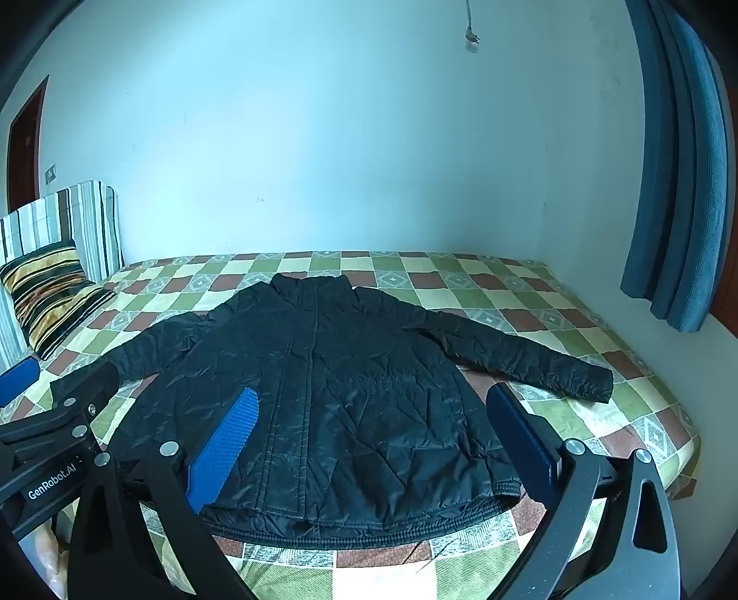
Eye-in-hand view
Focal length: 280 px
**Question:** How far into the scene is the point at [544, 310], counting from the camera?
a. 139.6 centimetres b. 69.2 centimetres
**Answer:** b

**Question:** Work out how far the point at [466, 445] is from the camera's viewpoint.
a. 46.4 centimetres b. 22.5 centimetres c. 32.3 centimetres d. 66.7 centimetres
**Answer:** c

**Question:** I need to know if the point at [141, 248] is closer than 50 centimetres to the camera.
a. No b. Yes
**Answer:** a

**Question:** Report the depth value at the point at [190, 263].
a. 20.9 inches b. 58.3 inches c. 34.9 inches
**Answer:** c

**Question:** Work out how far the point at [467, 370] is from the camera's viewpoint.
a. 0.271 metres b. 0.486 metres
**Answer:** b

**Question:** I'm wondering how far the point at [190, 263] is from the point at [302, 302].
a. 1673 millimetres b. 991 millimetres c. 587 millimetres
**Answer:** c

